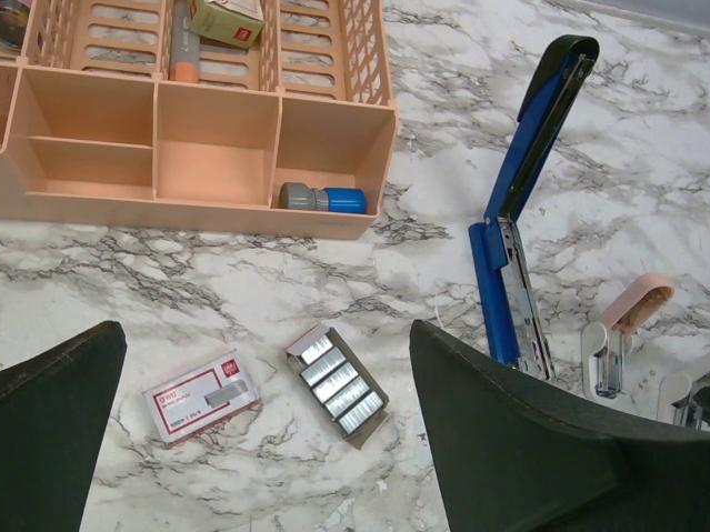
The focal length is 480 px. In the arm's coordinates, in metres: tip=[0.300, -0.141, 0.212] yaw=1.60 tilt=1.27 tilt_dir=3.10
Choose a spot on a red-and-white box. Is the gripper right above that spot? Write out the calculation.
Red-and-white box: pixel (213, 392)
Going straight down, the gripper lands at: (216, 404)
Offset right in the image ≈ -0.003 m
Offset up in the image ≈ 0.007 m
Image right, in the arm's axes = (cos(yaw), sin(yaw)) = (cos(1.60), sin(1.60)) = (-0.029, 1.000)
Image up, in the arm's axes = (-sin(yaw), cos(yaw)) = (-1.000, -0.029)
Move = offset right × image right + offset up × image up = -0.003 × (-0.029, 1.000) + 0.007 × (-1.000, -0.029) = (-0.007, -0.003) m
Goal = tip + move = (0.300, -0.141) + (-0.007, -0.003) = (0.293, -0.144) m
Distance to move = √((-0.007)² + (-0.003)²) = 0.008 m
Lined up (within 0.02 m)? 0.008 < 0.02, so yes
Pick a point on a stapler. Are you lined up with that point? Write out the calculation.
Stapler: pixel (567, 62)
Going straight down, the gripper lands at: (216, 404)
Offset right in the image ≈ 0.212 m
Offset up in the image ≈ 0.211 m
Image right, in the arm's axes = (cos(yaw), sin(yaw)) = (cos(1.60), sin(1.60)) = (-0.029, 1.000)
Image up, in the arm's axes = (-sin(yaw), cos(yaw)) = (-1.000, -0.029)
Move = offset right × image right + offset up × image up = 0.212 × (-0.029, 1.000) + 0.211 × (-1.000, -0.029) = (-0.217, 0.206) m
Goal = tip + move = (0.300, -0.141) + (-0.217, 0.206) = (0.083, 0.065) m
Distance to move = √((-0.217)² + 0.206²) = 0.299 m
Lined up (within 0.02 m)? 0.299 ≥ 0.02, so no
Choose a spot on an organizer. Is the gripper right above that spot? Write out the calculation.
Organizer: pixel (40, 140)
Going straight down, the gripper lands at: (216, 404)
Offset right in the image ≈ -0.125 m
Offset up in the image ≈ 0.156 m
Image right, in the arm's axes = (cos(yaw), sin(yaw)) = (cos(1.60), sin(1.60)) = (-0.029, 1.000)
Image up, in the arm's axes = (-sin(yaw), cos(yaw)) = (-1.000, -0.029)
Move = offset right × image right + offset up × image up = -0.125 × (-0.029, 1.000) + 0.156 × (-1.000, -0.029) = (-0.152, -0.130) m
Goal = tip + move = (0.300, -0.141) + (-0.152, -0.130) = (0.148, -0.271) m
Distance to move = √((-0.152)² + (-0.130)²) = 0.200 m
Lined up (within 0.02 m)? 0.200 ≥ 0.02, so no
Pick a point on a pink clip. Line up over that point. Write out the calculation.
Pink clip: pixel (649, 292)
Going straight down, the gripper lands at: (216, 404)
Offset right in the image ≈ 0.313 m
Offset up in the image ≈ 0.079 m
Image right, in the arm's axes = (cos(yaw), sin(yaw)) = (cos(1.60), sin(1.60)) = (-0.029, 1.000)
Image up, in the arm's axes = (-sin(yaw), cos(yaw)) = (-1.000, -0.029)
Move = offset right × image right + offset up × image up = 0.313 × (-0.029, 1.000) + 0.079 × (-1.000, -0.029) = (-0.088, 0.311) m
Goal = tip + move = (0.300, -0.141) + (-0.088, 0.311) = (0.212, 0.170) m
Distance to move = √((-0.088)² + 0.311²) = 0.323 m
Lined up before moving (within 0.02 m)? 0.323 ≥ 0.02, so no
